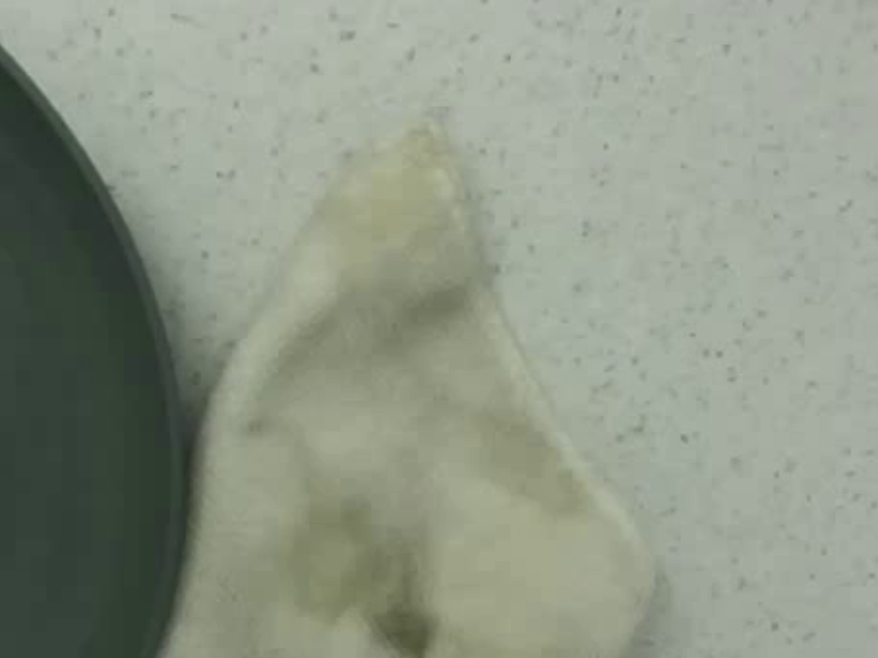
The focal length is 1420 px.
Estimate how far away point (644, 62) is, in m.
0.345
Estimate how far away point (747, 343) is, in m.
0.367
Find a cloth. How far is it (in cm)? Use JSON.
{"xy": [414, 546], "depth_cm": 34.6}
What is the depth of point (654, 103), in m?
0.348
